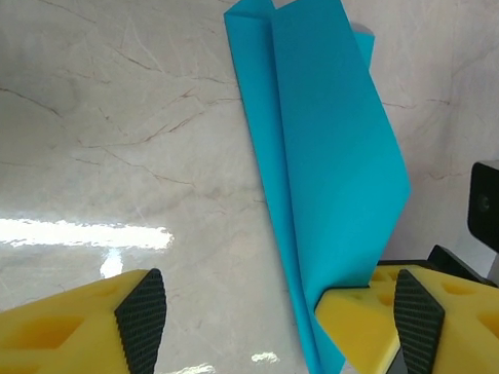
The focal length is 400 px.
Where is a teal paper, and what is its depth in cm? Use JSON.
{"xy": [300, 62], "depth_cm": 14.3}
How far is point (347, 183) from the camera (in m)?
0.157
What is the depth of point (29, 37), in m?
0.101
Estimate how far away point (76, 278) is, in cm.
13.0
